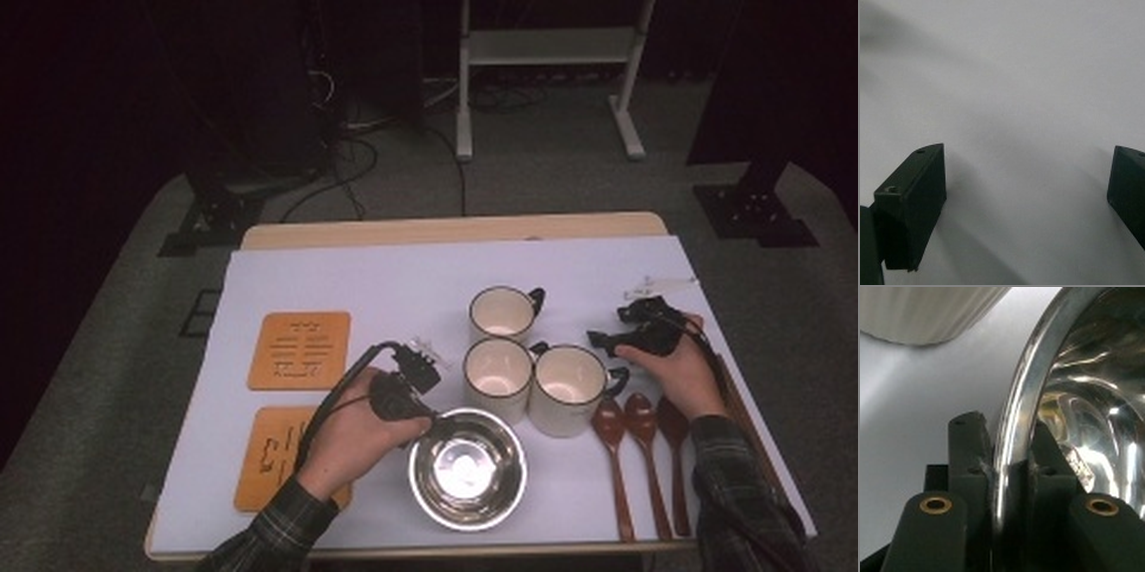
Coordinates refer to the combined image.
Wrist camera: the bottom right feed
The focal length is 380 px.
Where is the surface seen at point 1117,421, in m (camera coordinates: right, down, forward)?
(0.052, -0.004, 0.182)

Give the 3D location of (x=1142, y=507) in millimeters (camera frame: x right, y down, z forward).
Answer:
(63, 36, 184)

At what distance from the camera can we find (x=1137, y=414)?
18.4cm

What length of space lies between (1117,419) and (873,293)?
120 mm

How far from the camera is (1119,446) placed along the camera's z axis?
0.182 meters

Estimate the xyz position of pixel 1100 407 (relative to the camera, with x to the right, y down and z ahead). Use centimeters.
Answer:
(4.3, -1.0, 17.8)

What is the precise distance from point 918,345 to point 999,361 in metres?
0.037

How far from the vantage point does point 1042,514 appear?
0.258 ft

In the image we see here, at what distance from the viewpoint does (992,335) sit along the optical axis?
17.3cm

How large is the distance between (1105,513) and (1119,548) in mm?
10

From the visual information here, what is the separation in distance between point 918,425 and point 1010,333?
61mm

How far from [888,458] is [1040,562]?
0.086m

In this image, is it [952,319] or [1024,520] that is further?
[952,319]

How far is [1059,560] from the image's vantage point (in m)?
0.081

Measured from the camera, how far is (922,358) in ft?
0.517

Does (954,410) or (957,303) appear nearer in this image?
(957,303)

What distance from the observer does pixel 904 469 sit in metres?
0.149

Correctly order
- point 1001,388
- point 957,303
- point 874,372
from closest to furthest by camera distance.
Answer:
point 957,303, point 874,372, point 1001,388

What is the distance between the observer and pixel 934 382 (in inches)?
6.23

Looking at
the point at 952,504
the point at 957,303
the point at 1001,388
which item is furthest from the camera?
the point at 1001,388

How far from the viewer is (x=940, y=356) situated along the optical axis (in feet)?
0.528

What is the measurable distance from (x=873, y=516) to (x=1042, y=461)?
8.6cm

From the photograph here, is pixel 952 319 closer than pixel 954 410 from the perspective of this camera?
Yes
